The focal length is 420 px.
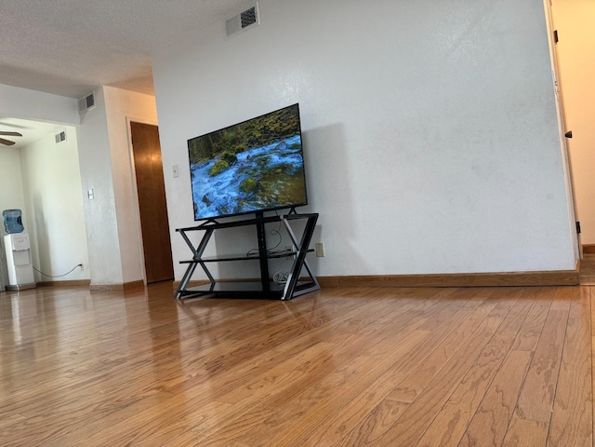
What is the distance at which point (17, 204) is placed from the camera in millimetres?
7137

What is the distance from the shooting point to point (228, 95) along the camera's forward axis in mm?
3572

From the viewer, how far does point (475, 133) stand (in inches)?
95.4

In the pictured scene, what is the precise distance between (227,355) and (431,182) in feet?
5.45

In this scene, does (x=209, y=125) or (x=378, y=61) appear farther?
(x=209, y=125)

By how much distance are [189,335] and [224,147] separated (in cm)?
167

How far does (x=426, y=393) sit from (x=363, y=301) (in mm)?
1321

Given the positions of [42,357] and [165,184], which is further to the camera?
[165,184]

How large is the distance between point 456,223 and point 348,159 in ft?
2.79

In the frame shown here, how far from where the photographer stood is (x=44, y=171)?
269 inches

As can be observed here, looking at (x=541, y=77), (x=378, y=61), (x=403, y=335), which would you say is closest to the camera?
(x=403, y=335)

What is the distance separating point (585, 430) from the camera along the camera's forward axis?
803mm

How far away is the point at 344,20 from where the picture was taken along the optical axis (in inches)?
114

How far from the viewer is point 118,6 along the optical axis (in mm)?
3225

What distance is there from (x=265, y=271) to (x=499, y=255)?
4.95ft

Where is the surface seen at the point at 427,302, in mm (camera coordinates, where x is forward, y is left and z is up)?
(2172, -672, -407)

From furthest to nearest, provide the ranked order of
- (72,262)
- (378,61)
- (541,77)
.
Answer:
(72,262)
(378,61)
(541,77)

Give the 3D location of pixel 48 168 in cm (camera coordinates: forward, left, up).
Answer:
(673, 399, 89)

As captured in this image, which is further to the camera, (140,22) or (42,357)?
(140,22)

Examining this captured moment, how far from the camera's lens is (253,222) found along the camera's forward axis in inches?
114

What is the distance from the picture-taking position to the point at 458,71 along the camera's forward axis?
2.47 m

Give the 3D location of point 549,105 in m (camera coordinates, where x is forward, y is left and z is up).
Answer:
(2.22, -1.34, 0.62)

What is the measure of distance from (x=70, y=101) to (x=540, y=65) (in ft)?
16.6
